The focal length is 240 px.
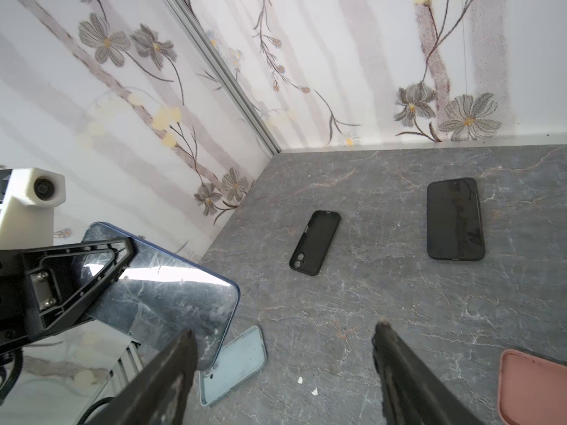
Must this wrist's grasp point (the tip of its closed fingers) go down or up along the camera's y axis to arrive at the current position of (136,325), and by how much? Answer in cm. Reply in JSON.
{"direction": "down", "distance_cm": 4.1}

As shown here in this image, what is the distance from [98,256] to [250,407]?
356 millimetres

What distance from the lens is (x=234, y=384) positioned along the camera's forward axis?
44.6cm

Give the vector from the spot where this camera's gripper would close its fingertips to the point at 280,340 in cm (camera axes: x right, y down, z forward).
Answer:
(-0.4, 17.5, 35.7)

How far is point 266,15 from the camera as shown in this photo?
0.544 m

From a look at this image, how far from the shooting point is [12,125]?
0.477 metres

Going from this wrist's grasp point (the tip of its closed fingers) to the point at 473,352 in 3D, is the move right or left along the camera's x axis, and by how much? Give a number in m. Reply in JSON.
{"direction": "right", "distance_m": 0.238}

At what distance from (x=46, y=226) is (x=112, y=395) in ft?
1.921

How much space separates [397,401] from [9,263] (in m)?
0.268

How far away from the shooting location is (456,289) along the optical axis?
1.160 feet

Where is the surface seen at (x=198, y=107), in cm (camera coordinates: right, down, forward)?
(-25.8, -30.1, 72.1)

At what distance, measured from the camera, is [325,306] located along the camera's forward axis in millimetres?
445

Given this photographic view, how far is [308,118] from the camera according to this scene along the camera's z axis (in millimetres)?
725

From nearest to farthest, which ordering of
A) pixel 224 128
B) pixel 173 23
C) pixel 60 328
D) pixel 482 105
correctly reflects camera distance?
pixel 60 328 → pixel 482 105 → pixel 173 23 → pixel 224 128

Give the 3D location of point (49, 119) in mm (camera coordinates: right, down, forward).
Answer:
(-505, -189, 510)

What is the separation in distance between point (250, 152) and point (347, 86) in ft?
1.352

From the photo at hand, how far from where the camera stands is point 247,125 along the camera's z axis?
843 millimetres

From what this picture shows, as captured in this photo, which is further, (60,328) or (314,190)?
(314,190)

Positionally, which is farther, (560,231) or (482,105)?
(482,105)

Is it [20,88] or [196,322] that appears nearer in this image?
[196,322]

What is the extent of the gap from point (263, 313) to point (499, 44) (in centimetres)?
60.8

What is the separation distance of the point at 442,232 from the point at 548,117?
268 millimetres

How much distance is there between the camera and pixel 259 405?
16.09 inches

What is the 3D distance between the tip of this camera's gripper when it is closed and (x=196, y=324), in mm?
129

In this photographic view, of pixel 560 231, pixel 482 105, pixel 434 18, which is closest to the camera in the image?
pixel 560 231

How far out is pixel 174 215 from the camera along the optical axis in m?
0.723

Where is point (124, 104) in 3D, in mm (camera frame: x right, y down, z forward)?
(-400, -256, 596)
